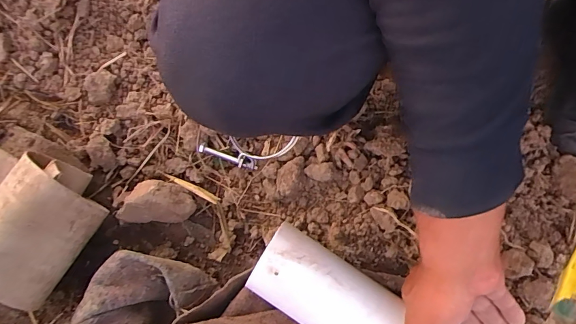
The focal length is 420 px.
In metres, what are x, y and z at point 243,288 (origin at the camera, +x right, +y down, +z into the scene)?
(-0.048, 0.137, 0.450)

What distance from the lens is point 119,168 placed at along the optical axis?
0.52m

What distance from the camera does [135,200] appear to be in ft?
1.48

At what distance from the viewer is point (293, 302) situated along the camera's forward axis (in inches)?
15.50

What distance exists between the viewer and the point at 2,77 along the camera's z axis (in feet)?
1.86

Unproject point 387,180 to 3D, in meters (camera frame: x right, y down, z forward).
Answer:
(0.112, 0.020, 0.472)

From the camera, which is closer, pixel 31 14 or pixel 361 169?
pixel 361 169

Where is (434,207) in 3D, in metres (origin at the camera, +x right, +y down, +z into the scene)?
(0.107, 0.033, 0.304)

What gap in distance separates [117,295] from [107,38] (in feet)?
1.04

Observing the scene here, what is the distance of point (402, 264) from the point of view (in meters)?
0.48

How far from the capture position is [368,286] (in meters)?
0.40

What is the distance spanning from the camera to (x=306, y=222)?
1.600ft

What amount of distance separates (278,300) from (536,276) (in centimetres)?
27.9

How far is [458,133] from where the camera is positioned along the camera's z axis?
271mm

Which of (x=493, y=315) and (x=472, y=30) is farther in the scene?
(x=493, y=315)

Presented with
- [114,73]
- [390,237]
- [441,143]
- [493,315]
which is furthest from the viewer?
[114,73]

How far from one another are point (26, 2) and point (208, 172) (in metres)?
0.33

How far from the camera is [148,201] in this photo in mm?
451

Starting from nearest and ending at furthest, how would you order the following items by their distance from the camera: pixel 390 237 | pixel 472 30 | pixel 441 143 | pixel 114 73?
pixel 472 30 < pixel 441 143 < pixel 390 237 < pixel 114 73

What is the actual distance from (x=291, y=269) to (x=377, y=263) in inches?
5.16

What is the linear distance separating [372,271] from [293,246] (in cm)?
12.1

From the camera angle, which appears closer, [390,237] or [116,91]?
[390,237]

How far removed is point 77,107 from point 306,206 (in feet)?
1.04
